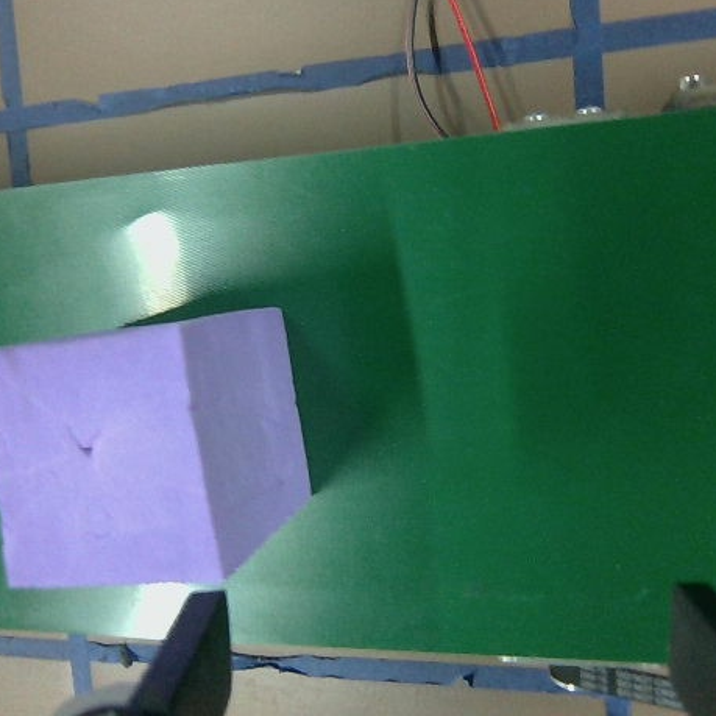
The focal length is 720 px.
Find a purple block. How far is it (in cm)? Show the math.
Pixel: (141, 453)
Endpoints: (125, 330), (164, 583)
Size in the image = √((164 − 125)² + (583 − 330)²) = 256 px
Physical size ≈ 5.8 cm
Depth = focal length × physical size ÷ size in the image = 720 × 5.8 ÷ 256 = 16.3 cm
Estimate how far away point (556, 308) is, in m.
0.198
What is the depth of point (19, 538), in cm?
17.4
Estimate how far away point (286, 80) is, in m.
0.278
